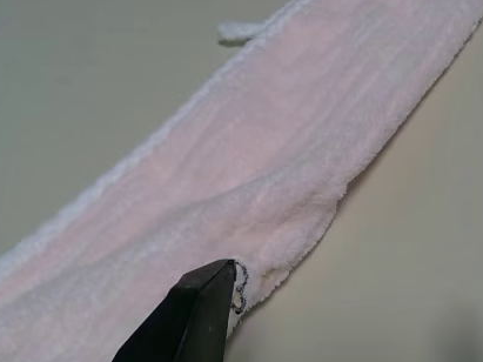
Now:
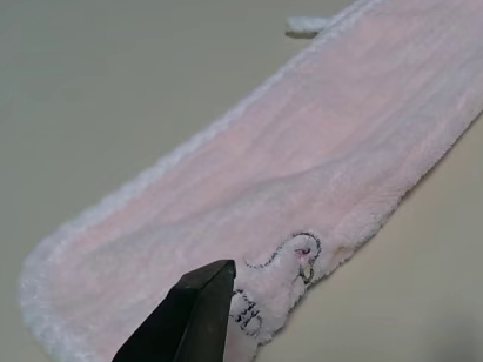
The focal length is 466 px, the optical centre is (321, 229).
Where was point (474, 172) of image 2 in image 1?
[404, 178]
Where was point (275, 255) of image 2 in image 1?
hidden
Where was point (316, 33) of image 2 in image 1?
[248, 40]
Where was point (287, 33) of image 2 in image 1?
[219, 42]
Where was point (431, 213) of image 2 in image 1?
[362, 226]
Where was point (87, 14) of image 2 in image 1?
[10, 38]
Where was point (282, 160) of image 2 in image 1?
[208, 183]
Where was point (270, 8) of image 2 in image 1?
[198, 18]
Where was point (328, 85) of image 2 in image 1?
[254, 98]
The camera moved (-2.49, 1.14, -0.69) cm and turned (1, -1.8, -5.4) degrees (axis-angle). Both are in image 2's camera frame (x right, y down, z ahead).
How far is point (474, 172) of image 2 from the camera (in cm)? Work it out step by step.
In image 1: (404, 178)
Lens distortion: small
Without the rotation = (404, 178) rotated by (-1, 1.8, 5.4) degrees = (423, 195)
Shift in x = 423 - 474 = -51 px
Pixels from centre = 423 - 321 = 102 px
Depth = (focal length * move right - pixels from centre * move ahead) / shift = (466 * (-2.49) - 102 * (-0.69)) / (-51) = (-1160.34 - (-70.38)) / (-51) = -1089.96 / (-51) = 21.4 cm
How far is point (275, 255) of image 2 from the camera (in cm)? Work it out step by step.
In image 1: hidden, so can't triangulate
Estimated depth ~ 18.4 cm
